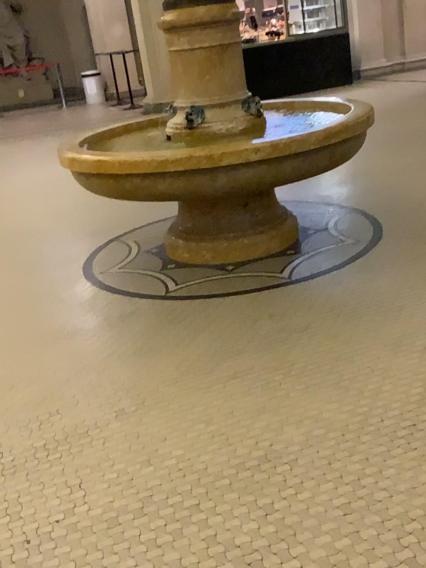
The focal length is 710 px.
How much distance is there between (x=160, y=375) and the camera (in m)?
3.08

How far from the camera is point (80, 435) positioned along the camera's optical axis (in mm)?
2717

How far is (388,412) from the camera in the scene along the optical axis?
2.54m

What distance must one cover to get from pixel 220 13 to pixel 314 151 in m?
1.07

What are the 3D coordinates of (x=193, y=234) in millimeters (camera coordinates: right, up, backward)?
(-117, 304, -4411)

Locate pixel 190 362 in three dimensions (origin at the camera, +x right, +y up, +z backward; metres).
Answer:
(-0.10, -0.34, -3.16)

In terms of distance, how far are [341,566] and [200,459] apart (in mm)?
690

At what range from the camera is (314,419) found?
2.58 metres

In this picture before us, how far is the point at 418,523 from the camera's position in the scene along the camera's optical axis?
78.8 inches

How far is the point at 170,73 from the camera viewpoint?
432 centimetres

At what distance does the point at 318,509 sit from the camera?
2118mm

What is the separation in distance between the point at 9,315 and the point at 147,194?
1.03 metres

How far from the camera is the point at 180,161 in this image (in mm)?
3704

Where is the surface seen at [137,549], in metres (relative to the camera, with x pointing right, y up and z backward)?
(-0.21, -0.75, -2.09)

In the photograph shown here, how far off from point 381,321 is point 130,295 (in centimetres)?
146

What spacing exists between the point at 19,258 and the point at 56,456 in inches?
102

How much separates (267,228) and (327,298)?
964 millimetres

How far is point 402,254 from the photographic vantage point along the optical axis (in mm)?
4008
